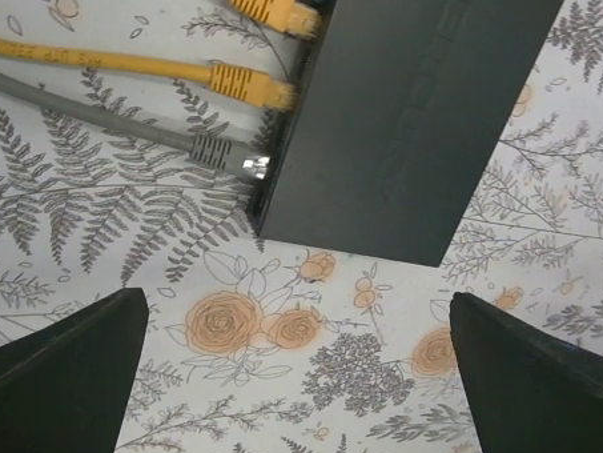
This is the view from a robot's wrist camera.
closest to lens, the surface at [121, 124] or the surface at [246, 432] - the surface at [121, 124]
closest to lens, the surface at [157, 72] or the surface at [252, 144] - the surface at [157, 72]
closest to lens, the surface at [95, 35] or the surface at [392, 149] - the surface at [95, 35]
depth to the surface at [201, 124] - 22 cm
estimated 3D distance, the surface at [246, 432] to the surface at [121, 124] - 20 cm
